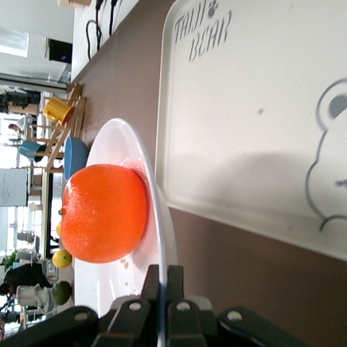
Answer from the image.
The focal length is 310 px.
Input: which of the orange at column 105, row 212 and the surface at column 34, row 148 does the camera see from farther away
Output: The surface at column 34, row 148
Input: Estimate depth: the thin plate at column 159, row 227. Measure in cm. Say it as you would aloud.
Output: Fifteen centimetres
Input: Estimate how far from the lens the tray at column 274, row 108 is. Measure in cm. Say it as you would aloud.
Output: Twenty-five centimetres
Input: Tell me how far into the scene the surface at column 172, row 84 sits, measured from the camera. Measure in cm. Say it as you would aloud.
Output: Forty-two centimetres
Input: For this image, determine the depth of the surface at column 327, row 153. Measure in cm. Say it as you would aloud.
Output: Twenty centimetres
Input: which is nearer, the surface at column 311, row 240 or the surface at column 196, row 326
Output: The surface at column 196, row 326
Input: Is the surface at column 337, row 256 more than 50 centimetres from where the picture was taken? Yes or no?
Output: No
